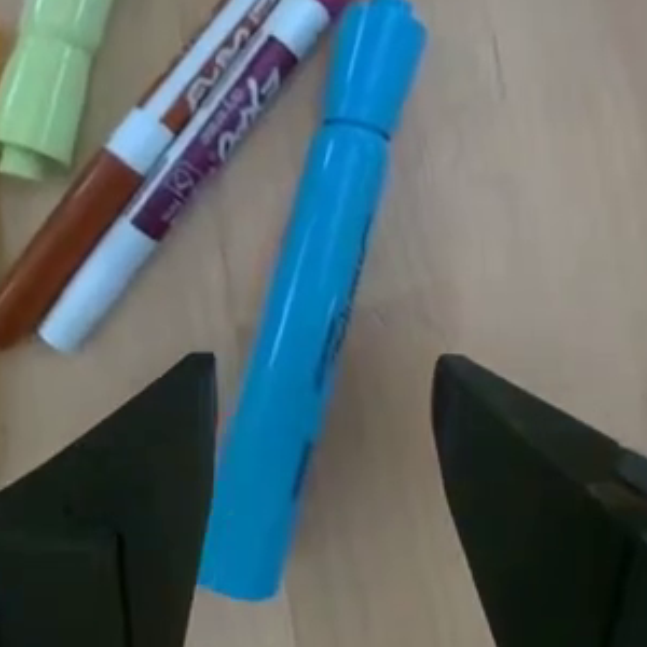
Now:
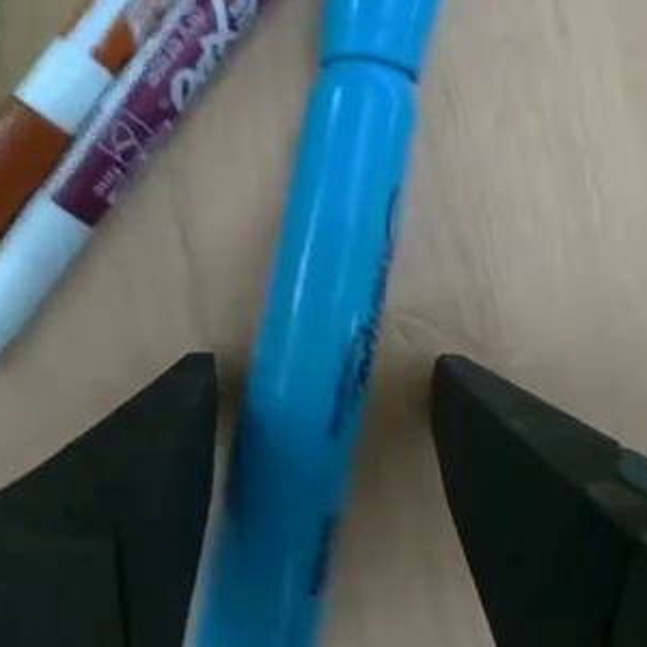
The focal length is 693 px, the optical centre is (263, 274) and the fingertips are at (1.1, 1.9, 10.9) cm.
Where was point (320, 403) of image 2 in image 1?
[312, 364]
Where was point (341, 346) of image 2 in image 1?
[323, 325]
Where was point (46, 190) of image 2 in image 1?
[126, 216]
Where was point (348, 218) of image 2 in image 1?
[331, 235]
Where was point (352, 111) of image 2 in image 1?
[340, 160]
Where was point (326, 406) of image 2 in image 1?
[316, 366]
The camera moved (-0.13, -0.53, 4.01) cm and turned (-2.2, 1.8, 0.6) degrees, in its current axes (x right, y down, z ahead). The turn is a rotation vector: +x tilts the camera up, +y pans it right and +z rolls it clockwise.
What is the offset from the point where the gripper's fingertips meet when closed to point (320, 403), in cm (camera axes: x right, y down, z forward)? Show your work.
Match in image 1: (312, 364)
Lens distortion: small
With the camera's turn undone = (312, 364) rotated by (2.2, -1.8, -0.6) degrees = (291, 337)
Shift in y = 337 - 403 = -66 px
Pixels from centre = 337 - 274 = 63 px
Depth = (focal length · move down - pixels from centre · move ahead) / shift = (693 · (-0.53) - 63 · 4.01) / (-66) = (-367.29 - 252.63) / (-66) = -619.92 / (-66) = 9.4 cm
Right of the camera = (x - centre x) · depth / focal length = (320 - 263) · 9.4 / 693 = 0.8 cm
Down from the camera = (y - centre y) · depth / focal length = (403 - 274) · 9.4 / 693 = 1.7 cm
From the fingertips = (right, down, depth) - fingertips = (0.8, 1.7, 9.4) - (1.1, 1.9, 10.9) = (-0.3, -0.2, -1.5) cm
Would closing now pinch that exact spot? yes
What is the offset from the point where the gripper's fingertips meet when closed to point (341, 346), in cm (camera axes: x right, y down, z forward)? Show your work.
Match in image 1: (323, 325)
Lens distortion: small
With the camera's turn undone = (323, 325) rotated by (2.2, -1.8, -0.6) degrees = (301, 298)
Shift in y = 298 - 346 = -48 px
Pixels from centre = 298 - 274 = 24 px
Depth = (focal length · move down - pixels from centre · move ahead) / shift = (693 · (-0.53) - 24 · 4.01) / (-48) = (-367.29 - 96.24) / (-48) = -463.53 / (-48) = 9.7 cm
Right of the camera = (x - centre x) · depth / focal length = (341 - 263) · 9.7 / 693 = 1.1 cm
Down from the camera = (y - centre y) · depth / focal length = (346 - 274) · 9.7 / 693 = 1.0 cm
From the fingertips = (right, down, depth) - fingertips = (1.1, 1.0, 9.7) - (1.1, 1.9, 10.9) = (0.0, -0.9, -1.2) cm
Would closing now pinch that exact spot? maybe
